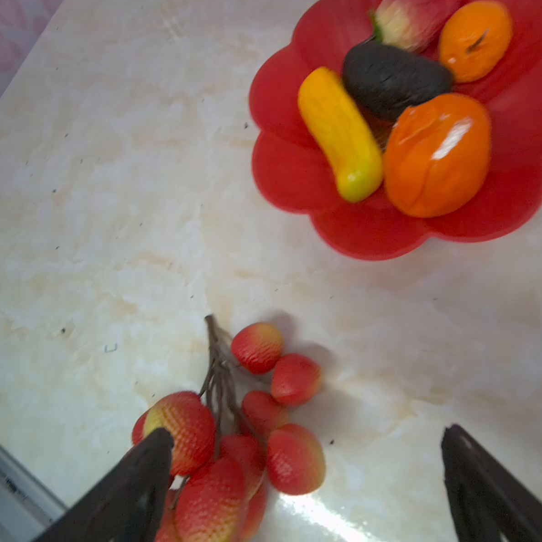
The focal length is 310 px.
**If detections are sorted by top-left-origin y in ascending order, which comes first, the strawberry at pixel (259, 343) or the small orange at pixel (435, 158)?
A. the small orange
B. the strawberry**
A.

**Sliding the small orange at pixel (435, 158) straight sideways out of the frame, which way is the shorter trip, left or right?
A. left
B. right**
B.

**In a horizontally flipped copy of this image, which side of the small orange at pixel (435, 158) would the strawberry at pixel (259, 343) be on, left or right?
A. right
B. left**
A.

